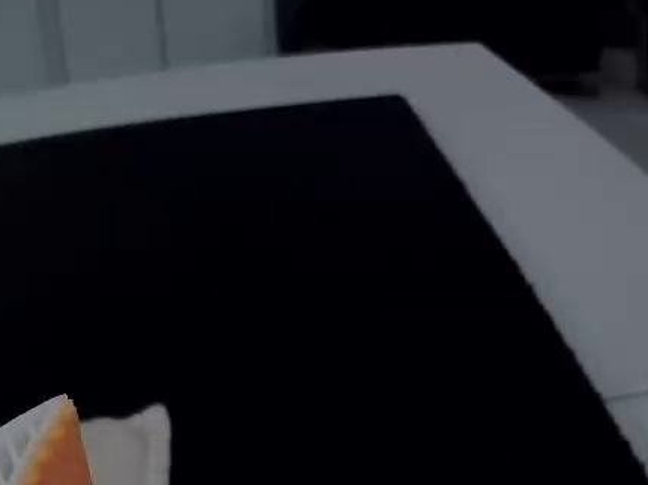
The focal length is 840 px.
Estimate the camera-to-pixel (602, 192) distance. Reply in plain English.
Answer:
Its depth is about 67 cm.
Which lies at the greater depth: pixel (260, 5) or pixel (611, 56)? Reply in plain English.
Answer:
Pixel (611, 56).
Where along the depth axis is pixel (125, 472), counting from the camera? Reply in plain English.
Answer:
Somewhere near 38 cm.
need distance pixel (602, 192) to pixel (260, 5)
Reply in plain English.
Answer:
~294 cm
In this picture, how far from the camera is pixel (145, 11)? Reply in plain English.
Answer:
The camera is 333 cm from pixel (145, 11).
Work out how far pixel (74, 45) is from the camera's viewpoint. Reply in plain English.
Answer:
It's 335 cm away.
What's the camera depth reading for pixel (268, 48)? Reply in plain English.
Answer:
Looks like 350 cm.
